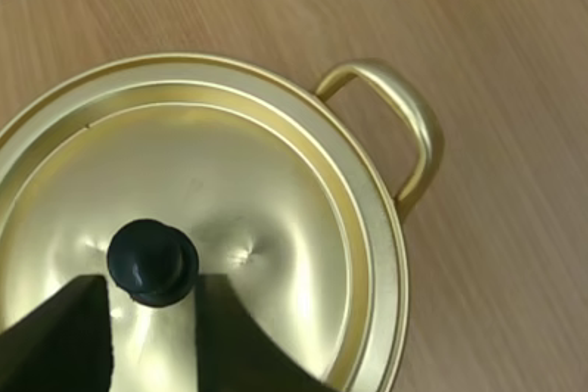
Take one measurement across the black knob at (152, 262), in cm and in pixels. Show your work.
Physical size ≈ 2.5 cm
Opposite edges: (137, 302), (167, 226)
Size in the image = √((167 − 137)² + (302 − 226)²) = 82 px
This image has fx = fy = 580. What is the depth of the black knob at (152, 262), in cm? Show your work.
Distance = focal length × physical size / size in the image = 580 × 2.5 / 82 = 17.7 cm
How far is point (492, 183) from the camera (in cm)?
26.2
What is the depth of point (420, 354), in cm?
24.4
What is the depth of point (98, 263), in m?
0.21
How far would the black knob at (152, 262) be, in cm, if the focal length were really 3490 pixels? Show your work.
Distance = focal length × physical size / size in the image = 3490 × 2.5 / 82 = 106.4 cm
